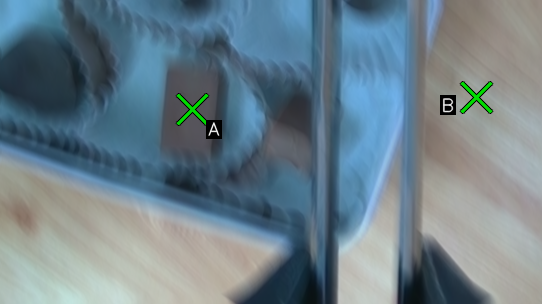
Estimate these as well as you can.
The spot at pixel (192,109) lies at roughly 229mm from the camera.
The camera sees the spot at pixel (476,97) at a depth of 220mm.
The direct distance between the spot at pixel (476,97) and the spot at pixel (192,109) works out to 110mm.
